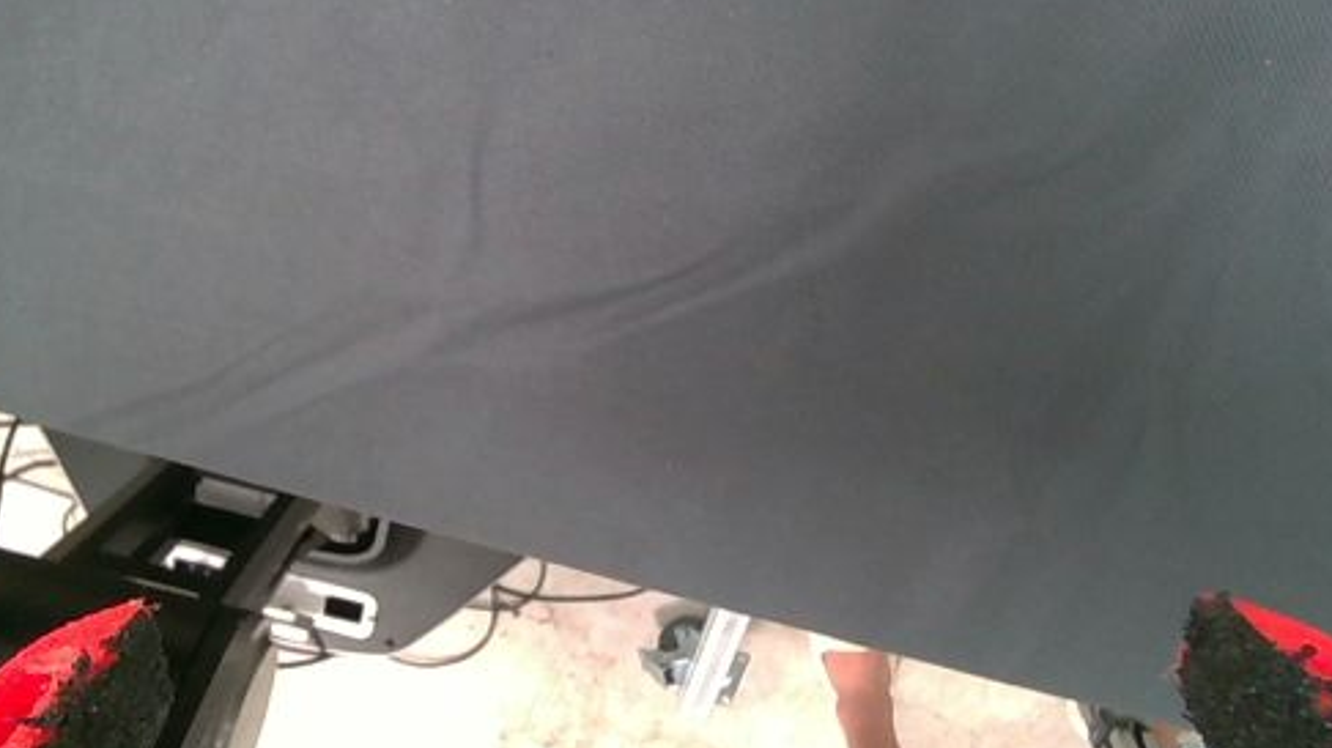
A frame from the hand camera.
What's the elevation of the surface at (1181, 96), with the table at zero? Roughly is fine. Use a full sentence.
Measured up from the table, the surface at (1181, 96) is at 0 cm.

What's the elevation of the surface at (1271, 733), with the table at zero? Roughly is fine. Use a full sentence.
The surface at (1271, 733) is 15 cm above the table.

